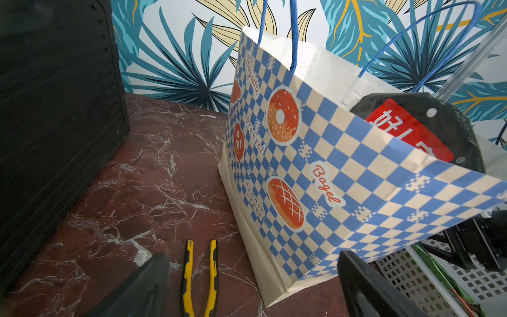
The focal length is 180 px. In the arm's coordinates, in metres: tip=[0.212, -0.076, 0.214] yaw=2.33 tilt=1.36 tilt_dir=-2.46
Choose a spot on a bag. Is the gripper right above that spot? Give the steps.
Bag: pixel (330, 187)
Spot straight below the gripper: below the picture
Offset right in the picture ≈ 0.055 m
Offset up in the picture ≈ 0.047 m
Picture right, in the arm's axes = (cos(yaw), sin(yaw)) = (cos(2.33), sin(2.33)) = (-0.688, 0.725)
Picture up, in the arm's axes = (-sin(yaw), cos(yaw)) = (-0.725, -0.688)
Move = offset right × picture right + offset up × picture up = 0.055 × (-0.688, 0.725) + 0.047 × (-0.725, -0.688) = (-0.072, 0.008) m
Target = tip + move = (0.212, -0.076) + (-0.072, 0.008) = (0.140, -0.068) m
Distance to move = √((-0.072)² + 0.008²) = 0.072 m
Lined up (within 0.02 m)? 0.072 ≥ 0.02, so no
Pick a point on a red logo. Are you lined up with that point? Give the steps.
Red logo: pixel (389, 117)
Spot straight below the gripper: below the picture
Offset right in the picture ≈ 0.164 m
Offset up in the picture ≈ 0.159 m
Picture right, in the arm's axes = (cos(yaw), sin(yaw)) = (cos(2.33), sin(2.33)) = (-0.688, 0.725)
Picture up, in the arm's axes = (-sin(yaw), cos(yaw)) = (-0.725, -0.688)
Move = offset right × picture right + offset up × picture up = 0.164 × (-0.688, 0.725) + 0.159 × (-0.725, -0.688) = (-0.228, 0.010) m
Target = tip + move = (0.212, -0.076) + (-0.228, 0.010) = (-0.016, -0.066) m
Distance to move = √((-0.228)² + 0.010²) = 0.228 m
Lined up (within 0.02 m)? 0.228 ≥ 0.02, so no
